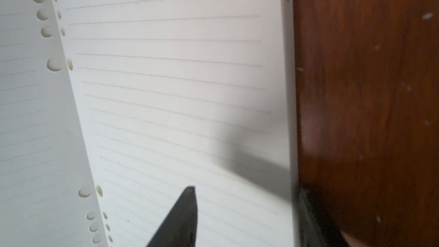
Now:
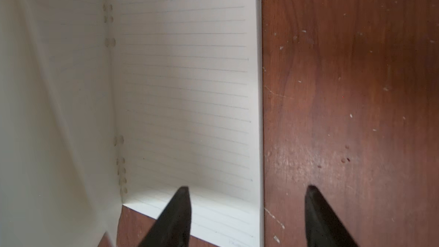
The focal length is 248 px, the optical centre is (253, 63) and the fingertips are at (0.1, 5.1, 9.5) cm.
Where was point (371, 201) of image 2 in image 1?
out of view
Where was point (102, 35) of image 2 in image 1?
[41, 56]
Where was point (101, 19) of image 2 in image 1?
[36, 34]
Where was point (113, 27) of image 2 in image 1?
[65, 43]
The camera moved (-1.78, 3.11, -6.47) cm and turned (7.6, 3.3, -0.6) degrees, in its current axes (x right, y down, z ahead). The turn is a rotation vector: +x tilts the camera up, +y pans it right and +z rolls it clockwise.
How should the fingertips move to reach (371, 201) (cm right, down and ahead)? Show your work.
Match in image 1: out of view, so can't triangulate
Estimated depth: about 14.3 cm
Right of the camera: about 6.8 cm
Down from the camera: about 7.4 cm
From the fingertips = (right, down, depth) - fingertips = (6.8, 7.4, 14.3) - (0.1, 5.1, 9.5) = (6.7, 2.3, 4.8) cm
Between the fingers? no
